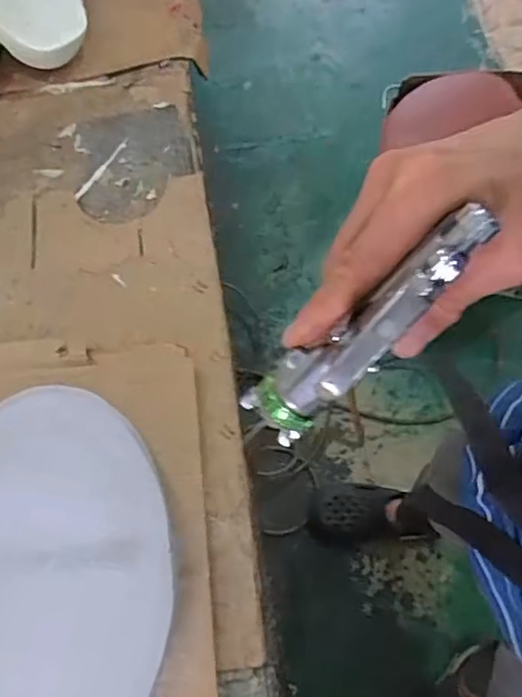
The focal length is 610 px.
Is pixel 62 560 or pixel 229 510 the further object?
pixel 229 510

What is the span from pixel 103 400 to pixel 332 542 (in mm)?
884

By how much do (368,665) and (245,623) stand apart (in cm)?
81.4

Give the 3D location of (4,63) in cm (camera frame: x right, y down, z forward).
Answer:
(-41.5, -45.7, 92.3)

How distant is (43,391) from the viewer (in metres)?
0.638

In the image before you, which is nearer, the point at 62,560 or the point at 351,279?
the point at 351,279

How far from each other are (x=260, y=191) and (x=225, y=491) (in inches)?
47.46

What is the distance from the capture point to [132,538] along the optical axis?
2.019 feet

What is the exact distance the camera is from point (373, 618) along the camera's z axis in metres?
1.359

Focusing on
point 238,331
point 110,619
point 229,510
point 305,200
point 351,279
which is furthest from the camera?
point 305,200

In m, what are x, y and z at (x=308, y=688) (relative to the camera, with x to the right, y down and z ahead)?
(0.090, 0.713, 1.299)

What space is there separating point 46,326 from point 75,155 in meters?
0.301

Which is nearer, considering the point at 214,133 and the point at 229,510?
the point at 229,510

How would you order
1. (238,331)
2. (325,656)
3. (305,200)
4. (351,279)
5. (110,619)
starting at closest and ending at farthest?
(351,279), (110,619), (325,656), (238,331), (305,200)

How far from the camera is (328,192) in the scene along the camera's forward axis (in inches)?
69.73

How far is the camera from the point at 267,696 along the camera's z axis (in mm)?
632

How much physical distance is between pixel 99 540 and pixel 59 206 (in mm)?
456

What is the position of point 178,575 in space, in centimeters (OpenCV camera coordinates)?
(-8.8, 23.3, 61.8)

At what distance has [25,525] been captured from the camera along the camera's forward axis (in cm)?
60.5

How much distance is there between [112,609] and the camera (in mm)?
591

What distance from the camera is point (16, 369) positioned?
0.692 m

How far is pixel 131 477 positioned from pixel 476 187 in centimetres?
48.4

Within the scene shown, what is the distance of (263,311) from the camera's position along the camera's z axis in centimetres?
156.4
